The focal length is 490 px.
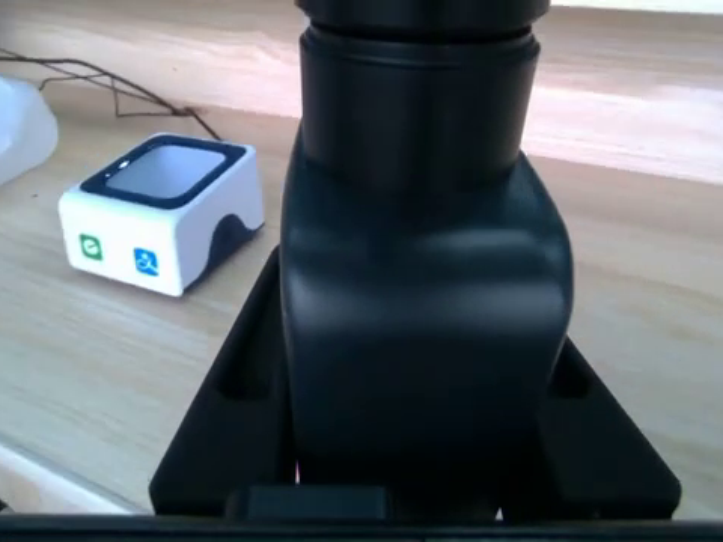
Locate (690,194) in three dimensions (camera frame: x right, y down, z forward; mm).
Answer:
(318, -74, 481)

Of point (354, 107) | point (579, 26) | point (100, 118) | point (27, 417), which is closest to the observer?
point (354, 107)

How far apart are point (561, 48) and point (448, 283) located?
540mm

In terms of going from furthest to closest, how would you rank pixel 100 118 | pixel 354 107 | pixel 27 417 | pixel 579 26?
1. pixel 100 118
2. pixel 579 26
3. pixel 27 417
4. pixel 354 107

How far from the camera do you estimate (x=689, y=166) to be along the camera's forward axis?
51.7 cm

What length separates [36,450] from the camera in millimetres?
235

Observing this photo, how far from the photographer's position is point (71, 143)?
56.0 centimetres

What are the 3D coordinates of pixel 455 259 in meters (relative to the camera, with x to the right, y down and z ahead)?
(0.012, -0.001, 0.063)

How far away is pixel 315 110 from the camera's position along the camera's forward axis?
0.222 feet

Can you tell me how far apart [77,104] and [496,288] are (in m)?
0.778

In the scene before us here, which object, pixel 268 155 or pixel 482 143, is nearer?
pixel 482 143

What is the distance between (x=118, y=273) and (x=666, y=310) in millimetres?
358

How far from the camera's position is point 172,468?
0.068 m

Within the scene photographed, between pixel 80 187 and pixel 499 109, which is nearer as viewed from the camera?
pixel 499 109

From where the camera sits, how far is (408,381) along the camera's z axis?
6.9 centimetres

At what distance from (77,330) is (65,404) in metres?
0.055

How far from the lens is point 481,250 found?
64 mm

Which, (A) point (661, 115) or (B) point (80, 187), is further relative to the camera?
(A) point (661, 115)

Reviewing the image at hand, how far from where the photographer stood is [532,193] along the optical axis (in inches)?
2.80

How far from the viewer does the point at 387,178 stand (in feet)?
0.217

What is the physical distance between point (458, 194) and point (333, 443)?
42 mm

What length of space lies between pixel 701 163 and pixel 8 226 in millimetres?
653

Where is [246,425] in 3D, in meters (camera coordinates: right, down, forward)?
(-0.018, 0.024, 0.076)
